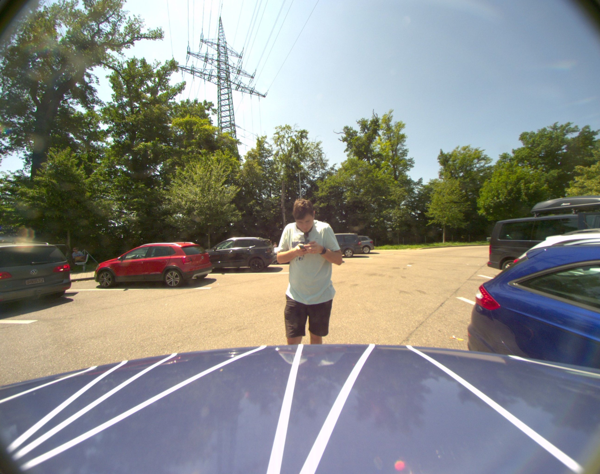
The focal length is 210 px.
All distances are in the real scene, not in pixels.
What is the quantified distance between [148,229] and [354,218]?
22.4 meters

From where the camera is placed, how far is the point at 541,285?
4.93 feet

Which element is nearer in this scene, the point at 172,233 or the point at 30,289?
the point at 30,289

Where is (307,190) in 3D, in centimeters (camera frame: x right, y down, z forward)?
(85, -698, 3020)

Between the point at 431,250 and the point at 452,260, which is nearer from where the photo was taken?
the point at 452,260

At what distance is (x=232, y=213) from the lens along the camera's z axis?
18033 mm

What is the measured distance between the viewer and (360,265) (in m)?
11.7

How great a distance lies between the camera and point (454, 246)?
22.6 metres

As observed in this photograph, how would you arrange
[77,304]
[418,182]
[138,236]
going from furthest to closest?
[418,182] → [138,236] → [77,304]

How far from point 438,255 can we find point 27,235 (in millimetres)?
30731

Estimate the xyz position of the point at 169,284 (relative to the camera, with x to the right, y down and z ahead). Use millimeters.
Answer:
(-4213, 1425, 6732)

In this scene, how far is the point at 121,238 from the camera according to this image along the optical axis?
754 inches

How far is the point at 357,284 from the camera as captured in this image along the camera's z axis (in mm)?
7183

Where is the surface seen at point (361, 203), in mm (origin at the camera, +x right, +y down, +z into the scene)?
(8724, -5231, 30516)

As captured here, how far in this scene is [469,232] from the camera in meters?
36.2

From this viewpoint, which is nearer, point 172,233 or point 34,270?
point 34,270

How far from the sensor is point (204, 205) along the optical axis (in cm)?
1605

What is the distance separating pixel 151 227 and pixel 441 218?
3501 centimetres

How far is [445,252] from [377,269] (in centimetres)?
1128

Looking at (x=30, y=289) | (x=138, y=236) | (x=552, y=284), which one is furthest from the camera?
(x=138, y=236)

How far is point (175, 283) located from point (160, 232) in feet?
57.4

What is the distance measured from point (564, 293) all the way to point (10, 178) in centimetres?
3190

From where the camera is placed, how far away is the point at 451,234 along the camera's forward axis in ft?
119
